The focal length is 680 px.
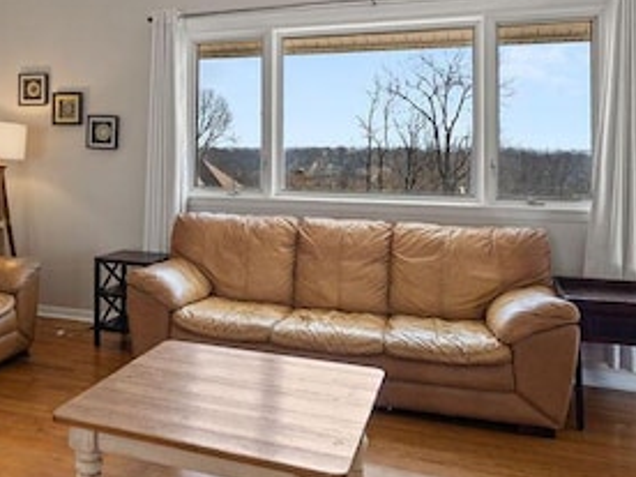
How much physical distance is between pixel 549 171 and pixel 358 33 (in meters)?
1.38

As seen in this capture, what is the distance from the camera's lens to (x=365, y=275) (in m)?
4.00

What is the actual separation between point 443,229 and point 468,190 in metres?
0.44

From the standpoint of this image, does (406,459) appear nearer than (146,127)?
Yes

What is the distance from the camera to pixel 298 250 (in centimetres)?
410

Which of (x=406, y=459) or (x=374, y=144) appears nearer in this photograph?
(x=406, y=459)

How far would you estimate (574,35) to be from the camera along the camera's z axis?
4.15 metres

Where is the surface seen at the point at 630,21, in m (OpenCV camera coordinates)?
(1.55, -1.13, 3.86)

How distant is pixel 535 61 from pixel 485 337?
1.72 meters

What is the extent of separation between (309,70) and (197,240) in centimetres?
136

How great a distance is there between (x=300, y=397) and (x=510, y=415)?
1.30 m

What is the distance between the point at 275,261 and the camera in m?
4.08

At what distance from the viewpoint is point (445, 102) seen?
435 centimetres

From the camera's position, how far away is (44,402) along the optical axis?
10.7 ft

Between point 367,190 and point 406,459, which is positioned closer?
point 406,459

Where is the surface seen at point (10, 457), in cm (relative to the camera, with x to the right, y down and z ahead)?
(-126, 91, 266)

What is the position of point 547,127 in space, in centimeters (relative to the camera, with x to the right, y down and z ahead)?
(126, -65, 424)

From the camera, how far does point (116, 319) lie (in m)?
4.51

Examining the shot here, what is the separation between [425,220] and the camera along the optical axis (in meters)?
4.34

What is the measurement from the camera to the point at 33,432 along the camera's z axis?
9.56 feet

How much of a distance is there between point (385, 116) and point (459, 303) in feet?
4.16
